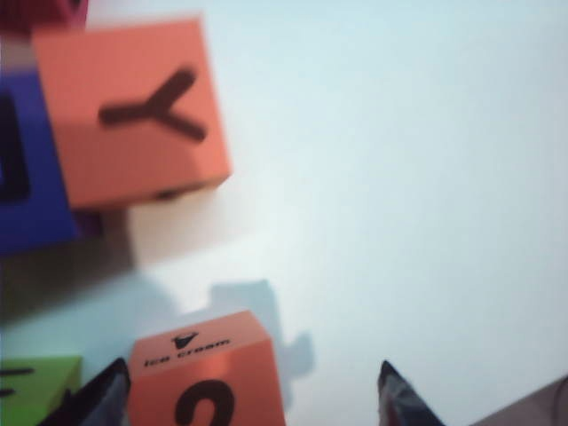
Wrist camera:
Input: Would the claim 'the green block @ (40, 390) sits to the left of the orange block @ (135, 117) from the camera's view' be accurate?
Output: yes
Input: If the green block @ (40, 390) were pushed to the right in the image, would it end up nearer the photo's centre?
Output: yes
Input: Measuring x from the photo's centre, increasing to the left, is the orange block @ (135, 117)'s horizontal error negative or positive?
Output: positive
